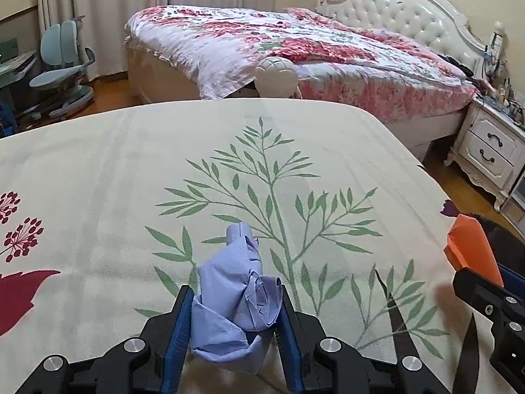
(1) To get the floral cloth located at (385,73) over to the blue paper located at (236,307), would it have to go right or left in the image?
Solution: Left.
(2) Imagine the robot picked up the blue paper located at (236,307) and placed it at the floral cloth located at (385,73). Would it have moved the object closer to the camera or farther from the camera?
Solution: Farther.
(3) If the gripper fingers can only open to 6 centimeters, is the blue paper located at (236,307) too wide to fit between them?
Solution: No.
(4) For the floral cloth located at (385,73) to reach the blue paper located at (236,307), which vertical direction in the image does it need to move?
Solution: Down.
